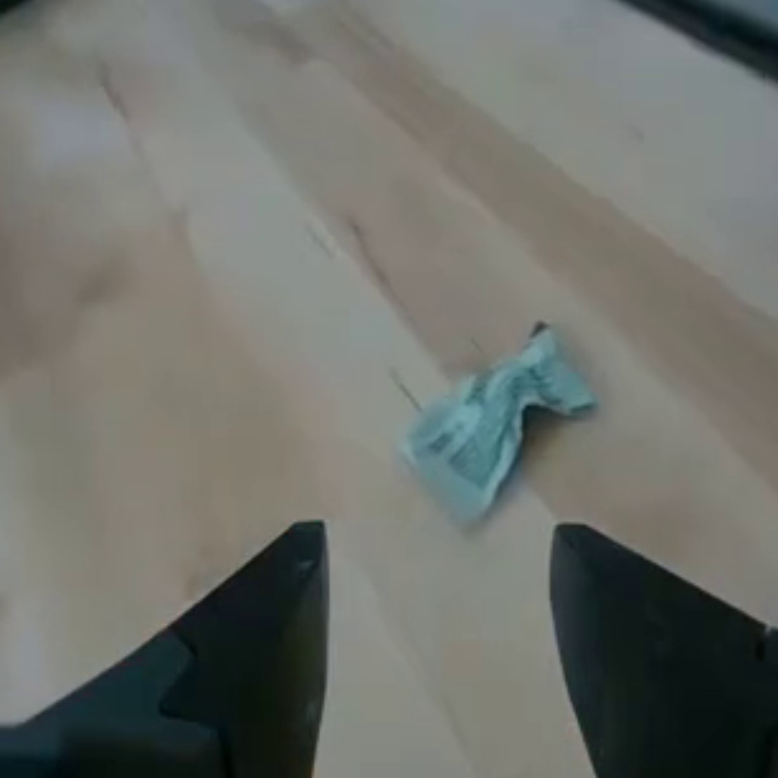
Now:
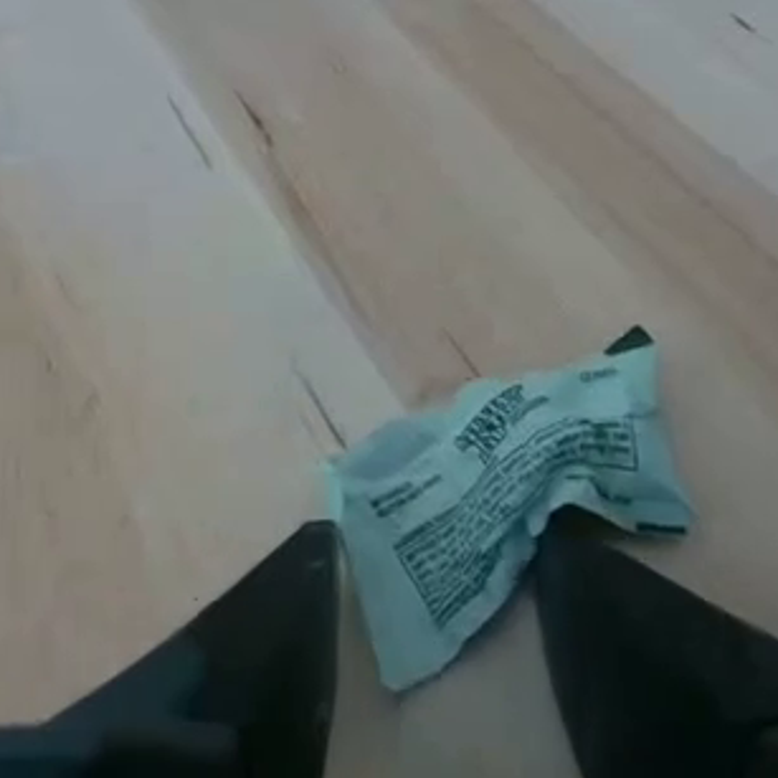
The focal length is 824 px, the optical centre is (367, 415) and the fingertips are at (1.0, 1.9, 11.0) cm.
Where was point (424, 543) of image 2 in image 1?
[462, 457]
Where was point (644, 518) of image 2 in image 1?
[571, 405]
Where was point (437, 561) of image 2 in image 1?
[470, 462]
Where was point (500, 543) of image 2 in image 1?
[501, 439]
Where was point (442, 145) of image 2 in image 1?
[461, 233]
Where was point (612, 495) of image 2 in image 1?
[545, 404]
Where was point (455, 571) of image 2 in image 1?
[480, 460]
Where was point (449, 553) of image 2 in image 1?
[476, 454]
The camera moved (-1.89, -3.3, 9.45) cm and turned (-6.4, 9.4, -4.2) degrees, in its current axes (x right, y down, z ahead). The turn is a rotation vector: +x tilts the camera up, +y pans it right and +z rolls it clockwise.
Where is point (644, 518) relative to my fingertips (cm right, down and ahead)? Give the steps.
In image 1: (571, 405)
Lens distortion: small
Without the rotation = (571, 405) rotated by (6.4, -9.4, 4.2) degrees = (436, 324)
Parallax in x = 436 − 644 = -208 px
Pixels from centre = 436 − 367 = 69 px
Depth = (focal length × move right − pixels from centre × move ahead) ÷ parallax = (824 × (-1.89) − 69 × 9.45) ÷ (-208) = (-1557.36 − 652.05) ÷ (-208) = -2209.41 ÷ (-208) = 10.6 cm
Right of the camera = (x − centre x) × depth ÷ focal length = (644 − 367) × 10.6 ÷ 824 = 3.6 cm
Down from the camera = (y − centre y) × depth ÷ focal length = (518 − 415) × 10.6 ÷ 824 = 1.3 cm
Offset = (right, down, depth) − fingertips = (3.6, 1.3, 10.6) − (1.0, 1.9, 11.0) = (2.6, -0.6, -0.4) cm
Would the fingertips close on that exact spot? maybe
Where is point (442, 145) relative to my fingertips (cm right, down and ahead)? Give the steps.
In image 1: (461, 233)
Lens distortion: small
Without the rotation = (461, 233) rotated by (6.4, -9.4, 4.2) degrees = (343, 138)
Parallax in x = 343 − 442 = -99 px
Pixels from centre = 343 − 367 = -24 px
Depth = (focal length × move right − pixels from centre × move ahead) ÷ parallax = (824 × (-1.89) − (-24) × 9.45) ÷ (-99) = (-1557.36 − (-226.8)) ÷ (-99) = -1330.56 ÷ (-99) = 13.4 cm
Right of the camera = (x − centre x) × depth ÷ focal length = (442 − 367) × 13.4 ÷ 824 = 1.2 cm
Down from the camera = (y − centre y) × depth ÷ focal length = (145 − 415) × 13.4 ÷ 824 = -4.4 cm
Offset = (right, down, depth) − fingertips = (1.2, -4.4, 13.4) − (1.0, 1.9, 11.0) = (0.2, -6.3, 2.4) cm
Would the fingertips close on that exact spot? no
